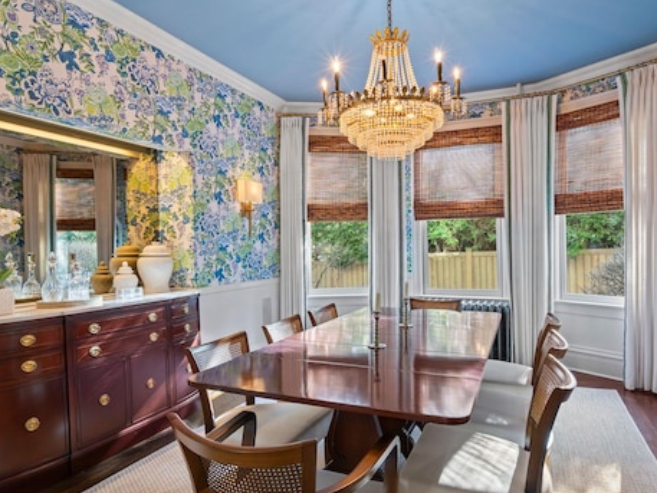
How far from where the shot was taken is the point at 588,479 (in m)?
2.33

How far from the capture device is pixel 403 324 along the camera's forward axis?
9.38ft

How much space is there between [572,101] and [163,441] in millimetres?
4723

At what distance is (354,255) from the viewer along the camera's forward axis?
5.37 meters

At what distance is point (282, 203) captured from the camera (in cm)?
528

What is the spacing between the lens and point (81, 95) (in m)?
3.04

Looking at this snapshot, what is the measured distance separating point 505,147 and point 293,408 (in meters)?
3.64

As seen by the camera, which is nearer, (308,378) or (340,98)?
(308,378)

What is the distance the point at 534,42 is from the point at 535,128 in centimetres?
103

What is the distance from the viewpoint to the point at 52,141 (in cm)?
308

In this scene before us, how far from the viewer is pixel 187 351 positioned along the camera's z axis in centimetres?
206

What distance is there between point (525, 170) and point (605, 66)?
1130 millimetres

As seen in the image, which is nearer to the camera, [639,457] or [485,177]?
[639,457]

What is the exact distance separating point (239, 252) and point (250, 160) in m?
1.00

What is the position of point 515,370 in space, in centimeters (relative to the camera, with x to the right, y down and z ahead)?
(115, 76, 264)

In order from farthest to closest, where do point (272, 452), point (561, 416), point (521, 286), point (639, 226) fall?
1. point (521, 286)
2. point (639, 226)
3. point (561, 416)
4. point (272, 452)

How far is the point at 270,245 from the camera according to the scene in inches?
203

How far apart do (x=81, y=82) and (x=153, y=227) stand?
1284 millimetres

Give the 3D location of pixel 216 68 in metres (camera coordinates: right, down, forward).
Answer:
(-1.01, -1.62, 4.19)

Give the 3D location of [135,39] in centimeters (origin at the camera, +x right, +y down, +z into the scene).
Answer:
(-142, -153, 346)

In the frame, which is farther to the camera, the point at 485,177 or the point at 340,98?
the point at 485,177

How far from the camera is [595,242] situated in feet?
14.3

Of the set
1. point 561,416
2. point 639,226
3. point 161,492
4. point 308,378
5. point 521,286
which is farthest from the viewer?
point 521,286
